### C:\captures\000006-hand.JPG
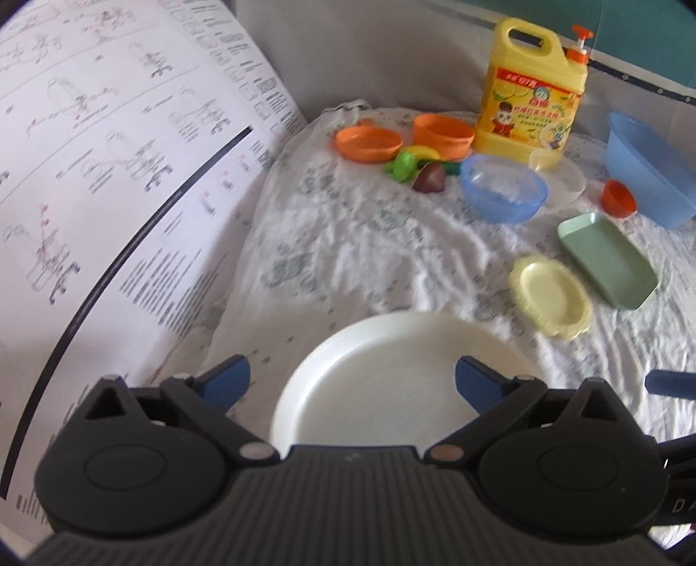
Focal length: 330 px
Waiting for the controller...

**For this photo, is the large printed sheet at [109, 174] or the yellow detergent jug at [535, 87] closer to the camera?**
large printed sheet

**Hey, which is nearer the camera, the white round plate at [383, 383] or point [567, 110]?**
white round plate at [383, 383]

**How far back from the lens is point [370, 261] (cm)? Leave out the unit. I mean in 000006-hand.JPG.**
30.1

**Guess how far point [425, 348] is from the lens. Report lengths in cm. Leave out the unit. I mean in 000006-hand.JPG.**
22.6

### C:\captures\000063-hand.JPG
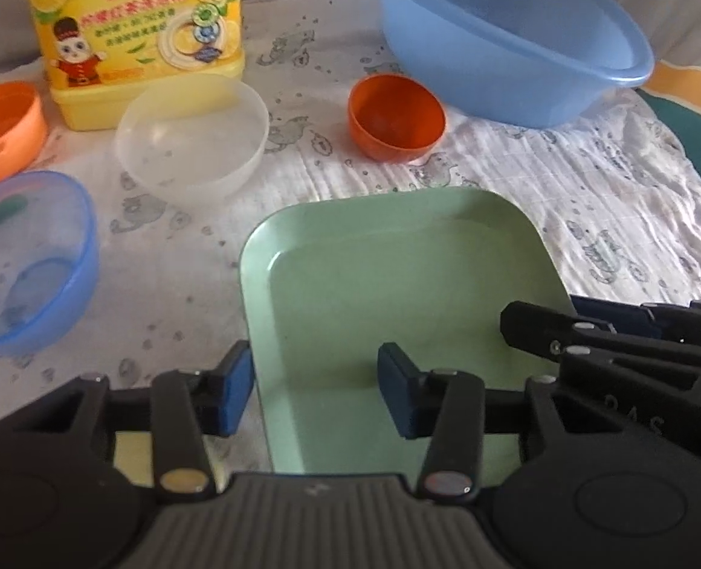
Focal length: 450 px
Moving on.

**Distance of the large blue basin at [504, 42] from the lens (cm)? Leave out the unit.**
23.8

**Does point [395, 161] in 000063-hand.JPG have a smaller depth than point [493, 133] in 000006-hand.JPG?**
Yes.

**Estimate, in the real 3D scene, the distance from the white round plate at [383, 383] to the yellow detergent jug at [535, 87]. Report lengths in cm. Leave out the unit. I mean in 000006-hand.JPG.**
43.2

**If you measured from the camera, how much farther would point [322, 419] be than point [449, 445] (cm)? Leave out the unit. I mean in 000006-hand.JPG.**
13.5

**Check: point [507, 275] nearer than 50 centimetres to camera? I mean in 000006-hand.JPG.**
Yes.

